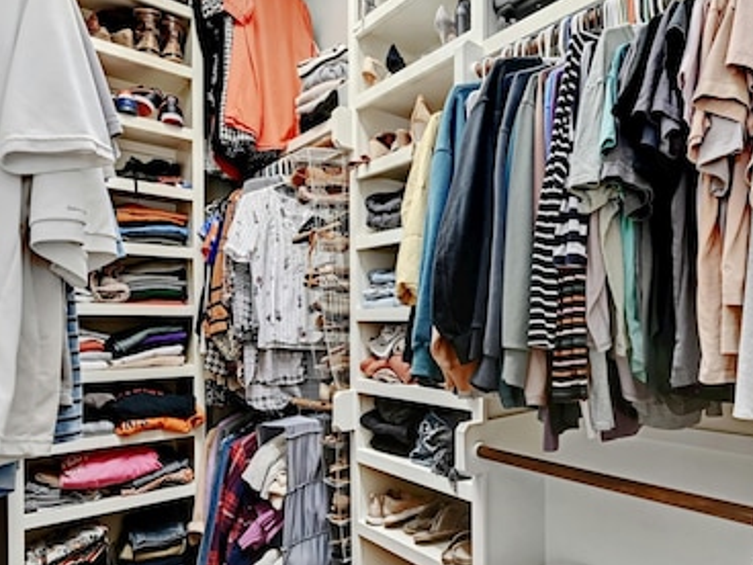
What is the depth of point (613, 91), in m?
0.778
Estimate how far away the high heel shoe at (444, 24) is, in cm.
149.1
